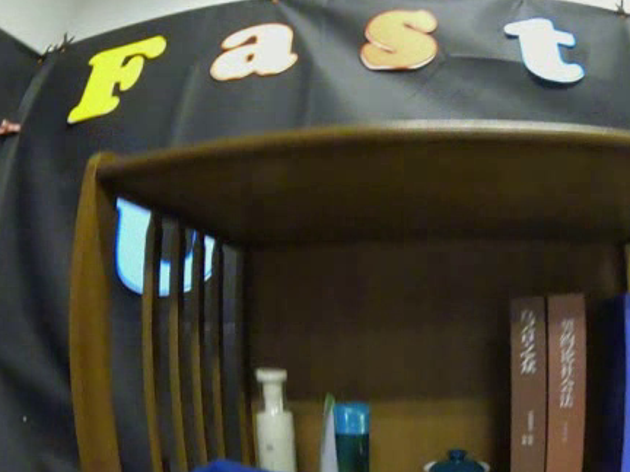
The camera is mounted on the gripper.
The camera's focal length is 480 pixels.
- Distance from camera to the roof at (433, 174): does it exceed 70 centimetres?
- Nope.
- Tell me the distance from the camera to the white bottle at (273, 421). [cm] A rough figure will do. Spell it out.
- Forty-eight centimetres.
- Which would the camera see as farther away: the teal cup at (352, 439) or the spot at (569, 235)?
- The spot at (569, 235).
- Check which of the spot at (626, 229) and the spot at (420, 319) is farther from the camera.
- The spot at (420, 319).
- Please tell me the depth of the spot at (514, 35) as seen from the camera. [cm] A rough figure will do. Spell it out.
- One hundred eleven centimetres.
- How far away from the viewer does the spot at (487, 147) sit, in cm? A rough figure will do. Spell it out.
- Thirty-one centimetres.
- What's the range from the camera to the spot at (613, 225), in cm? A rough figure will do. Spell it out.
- Forty-seven centimetres.
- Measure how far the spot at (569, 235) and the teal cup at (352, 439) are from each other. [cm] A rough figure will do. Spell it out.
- Thirty-nine centimetres.
